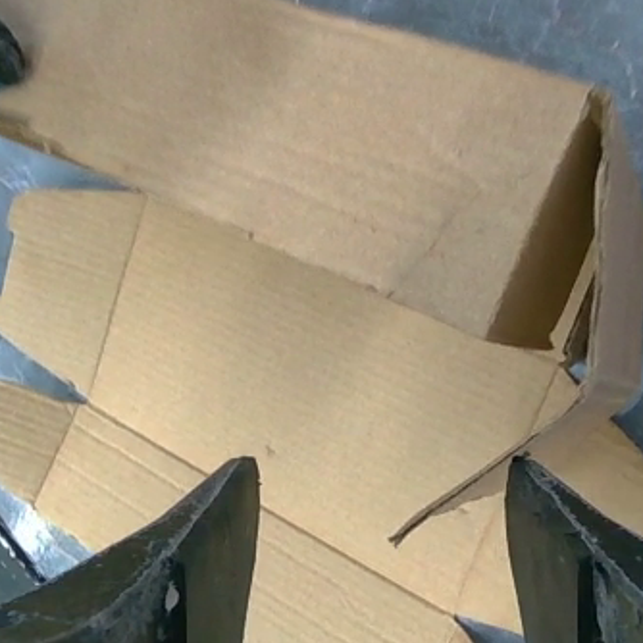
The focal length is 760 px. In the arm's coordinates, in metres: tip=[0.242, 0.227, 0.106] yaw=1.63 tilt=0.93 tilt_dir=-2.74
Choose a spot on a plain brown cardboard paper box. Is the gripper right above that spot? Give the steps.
Plain brown cardboard paper box: pixel (314, 139)
Going straight down, the gripper lands at: (503, 437)
Error right in the image ≈ -0.016 m
Error up in the image ≈ 0.070 m
Image right, in the arm's axes = (cos(yaw), sin(yaw)) = (cos(1.63), sin(1.63)) = (-0.059, 0.998)
Image up, in the arm's axes = (-sin(yaw), cos(yaw)) = (-0.998, -0.059)
Move = error right × image right + error up × image up = -0.016 × (-0.059, 0.998) + 0.070 × (-0.998, -0.059) = (-0.069, -0.020) m
Goal = tip + move = (0.242, 0.227) + (-0.069, -0.020) = (0.173, 0.207) m
Distance to move = √((-0.069)² + (-0.020)²) = 0.072 m
Lined up (within 0.02 m)? 0.072 ≥ 0.02, so no
